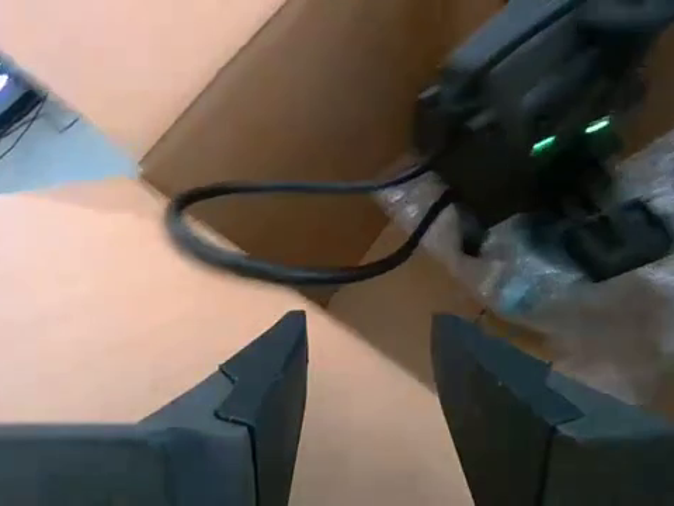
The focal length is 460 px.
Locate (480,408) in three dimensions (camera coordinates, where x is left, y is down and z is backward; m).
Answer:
(-0.025, 0.027, -0.079)

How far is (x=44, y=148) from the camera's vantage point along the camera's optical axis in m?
2.031

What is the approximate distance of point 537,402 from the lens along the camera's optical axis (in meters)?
0.064

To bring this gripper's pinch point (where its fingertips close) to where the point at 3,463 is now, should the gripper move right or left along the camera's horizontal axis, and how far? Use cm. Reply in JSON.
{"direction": "left", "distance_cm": 3.4}

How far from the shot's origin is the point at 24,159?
2.040 meters

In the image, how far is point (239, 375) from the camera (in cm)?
7.2

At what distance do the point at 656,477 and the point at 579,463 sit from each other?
0.039ft

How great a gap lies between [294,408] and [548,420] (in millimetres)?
44

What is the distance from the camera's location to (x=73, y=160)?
6.289ft

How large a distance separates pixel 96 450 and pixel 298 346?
54 millimetres

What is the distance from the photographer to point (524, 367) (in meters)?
0.075

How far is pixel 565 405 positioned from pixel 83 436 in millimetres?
59

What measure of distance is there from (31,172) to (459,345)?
2357 mm

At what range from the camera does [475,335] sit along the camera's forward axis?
0.090 meters

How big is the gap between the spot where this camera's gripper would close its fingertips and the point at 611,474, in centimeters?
6.5

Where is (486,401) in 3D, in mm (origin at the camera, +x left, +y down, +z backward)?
(-25, 25, -77)

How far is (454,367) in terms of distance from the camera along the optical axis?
3.55 inches

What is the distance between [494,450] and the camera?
0.074 metres

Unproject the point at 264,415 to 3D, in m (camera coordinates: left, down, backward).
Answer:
(0.010, 0.023, -0.063)
